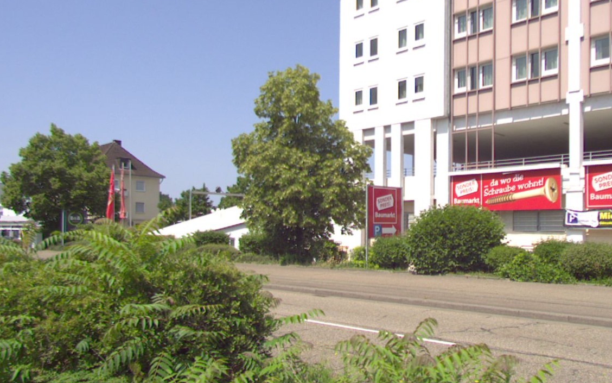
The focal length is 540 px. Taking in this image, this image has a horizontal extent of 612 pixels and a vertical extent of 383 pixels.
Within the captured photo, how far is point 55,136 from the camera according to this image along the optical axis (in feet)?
160

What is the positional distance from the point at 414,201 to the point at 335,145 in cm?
718

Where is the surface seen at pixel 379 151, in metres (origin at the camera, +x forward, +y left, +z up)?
(31.72, -4.37, 2.26)

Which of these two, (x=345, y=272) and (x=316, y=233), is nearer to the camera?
(x=345, y=272)

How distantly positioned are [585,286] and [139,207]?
6868 cm

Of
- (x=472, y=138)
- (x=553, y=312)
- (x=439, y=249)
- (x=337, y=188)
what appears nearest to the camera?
(x=553, y=312)

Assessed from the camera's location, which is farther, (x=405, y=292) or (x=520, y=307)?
(x=405, y=292)

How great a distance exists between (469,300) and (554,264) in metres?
5.21

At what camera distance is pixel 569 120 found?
2614 cm

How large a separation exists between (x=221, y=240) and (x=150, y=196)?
4874 cm

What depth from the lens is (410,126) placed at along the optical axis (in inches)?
1200

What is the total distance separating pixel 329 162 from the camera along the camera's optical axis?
79.8 ft

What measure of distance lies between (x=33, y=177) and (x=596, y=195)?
141 feet

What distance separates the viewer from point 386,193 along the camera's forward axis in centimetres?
2189

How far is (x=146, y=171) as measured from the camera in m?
76.0

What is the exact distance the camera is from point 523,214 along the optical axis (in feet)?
84.5

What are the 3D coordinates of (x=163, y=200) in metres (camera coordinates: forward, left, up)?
(61.69, 15.62, -1.00)

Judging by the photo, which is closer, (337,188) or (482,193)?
(337,188)

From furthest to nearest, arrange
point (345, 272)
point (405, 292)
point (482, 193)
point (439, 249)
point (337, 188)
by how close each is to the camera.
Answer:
point (482, 193) > point (337, 188) > point (345, 272) > point (439, 249) > point (405, 292)

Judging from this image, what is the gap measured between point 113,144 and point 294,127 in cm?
5802

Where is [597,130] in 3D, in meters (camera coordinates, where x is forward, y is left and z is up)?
(28.40, -15.95, 3.28)

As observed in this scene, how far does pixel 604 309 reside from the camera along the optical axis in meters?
9.99

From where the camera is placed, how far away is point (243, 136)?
2648cm
